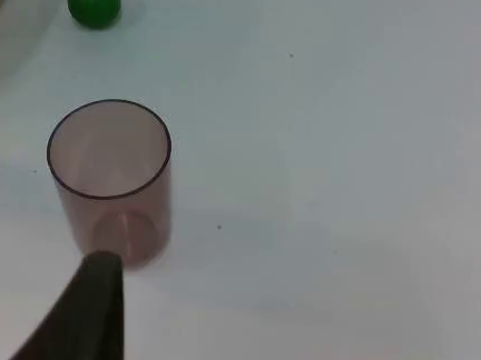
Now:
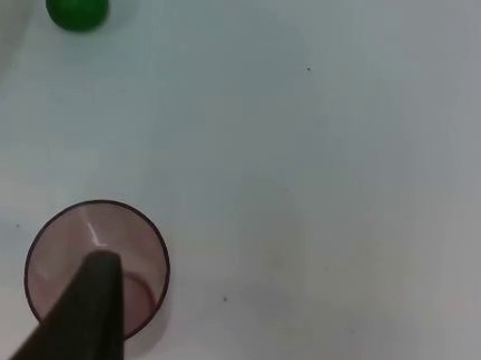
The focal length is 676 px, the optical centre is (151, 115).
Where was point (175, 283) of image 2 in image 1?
[175, 216]
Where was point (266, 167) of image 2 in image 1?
[257, 128]
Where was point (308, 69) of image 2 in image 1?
[294, 57]
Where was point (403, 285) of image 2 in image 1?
[382, 217]
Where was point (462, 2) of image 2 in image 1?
[424, 10]
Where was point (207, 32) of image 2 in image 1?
[206, 30]
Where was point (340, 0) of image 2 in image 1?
[319, 8]
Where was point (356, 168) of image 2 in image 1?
[337, 129]
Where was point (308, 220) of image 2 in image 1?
[295, 168]
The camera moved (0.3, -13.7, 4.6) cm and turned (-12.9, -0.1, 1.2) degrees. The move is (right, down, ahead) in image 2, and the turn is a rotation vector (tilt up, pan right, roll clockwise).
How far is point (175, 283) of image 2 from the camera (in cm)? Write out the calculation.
In image 1: (175, 216)
Lens distortion: small
With the camera's turn undone = (175, 216) rotated by (12.9, 0.1, -1.2) degrees = (176, 62)
Shift in y = 62 - 283 = -221 px
Pixels from centre = 62 - 115 = -53 px
Depth = (focal length × move down - pixels from centre × move ahead) / shift = (676 × (-13.7) - (-53) × 4.6) / (-221) = (-9261.2 - (-243.8)) / (-221) = -9017.4 / (-221) = 40.8 cm
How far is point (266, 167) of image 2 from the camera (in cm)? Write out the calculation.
In image 1: (257, 128)
Lens distortion: small
With the camera's turn undone = (257, 128) rotated by (12.9, 0.1, -1.2) degrees = (259, -29)
Shift in y = -29 - 167 = -196 px
Pixels from centre = -29 - 115 = -144 px
Depth = (focal length × move down - pixels from centre × move ahead) / shift = (676 × (-13.7) - (-144) × 4.6) / (-196) = (-9261.2 - (-662.4)) / (-196) = -8598.8 / (-196) = 43.9 cm
